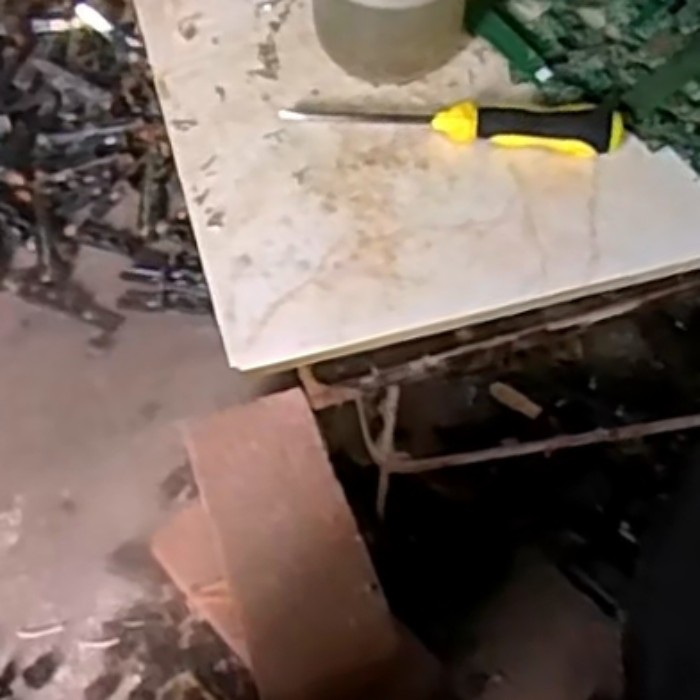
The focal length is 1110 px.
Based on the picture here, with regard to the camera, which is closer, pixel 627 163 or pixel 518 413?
pixel 627 163

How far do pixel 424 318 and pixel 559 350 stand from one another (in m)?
0.512

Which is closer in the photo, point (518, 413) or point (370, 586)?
point (370, 586)

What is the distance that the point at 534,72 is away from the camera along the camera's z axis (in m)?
0.538

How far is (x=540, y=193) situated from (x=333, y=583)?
1.181ft

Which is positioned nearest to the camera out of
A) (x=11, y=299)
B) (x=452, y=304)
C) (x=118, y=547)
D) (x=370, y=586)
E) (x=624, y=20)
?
(x=452, y=304)

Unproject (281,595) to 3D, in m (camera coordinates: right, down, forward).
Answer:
(-0.047, 0.166, 0.760)

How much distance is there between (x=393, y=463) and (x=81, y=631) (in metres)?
0.281

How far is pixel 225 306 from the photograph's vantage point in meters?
0.472

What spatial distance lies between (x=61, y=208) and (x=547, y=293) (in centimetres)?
64.1

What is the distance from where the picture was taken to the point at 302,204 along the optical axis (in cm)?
50.0

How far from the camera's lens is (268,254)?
48.6cm

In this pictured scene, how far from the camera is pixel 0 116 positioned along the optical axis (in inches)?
41.20

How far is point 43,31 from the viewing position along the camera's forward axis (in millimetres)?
1099

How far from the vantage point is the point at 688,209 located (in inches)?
19.82

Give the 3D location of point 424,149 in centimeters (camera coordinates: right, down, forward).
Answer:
(3.5, -9.4, 51.8)

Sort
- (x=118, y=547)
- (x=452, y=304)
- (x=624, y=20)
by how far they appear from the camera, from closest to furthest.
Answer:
(x=452, y=304) → (x=624, y=20) → (x=118, y=547)

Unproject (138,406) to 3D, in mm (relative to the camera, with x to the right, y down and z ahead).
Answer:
(-175, 46, 920)

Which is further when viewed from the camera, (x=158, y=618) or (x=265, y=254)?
(x=158, y=618)

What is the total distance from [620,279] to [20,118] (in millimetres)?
732

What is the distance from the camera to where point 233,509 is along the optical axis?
796 millimetres

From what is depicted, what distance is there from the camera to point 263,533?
2.580 feet

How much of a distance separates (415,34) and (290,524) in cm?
39.7
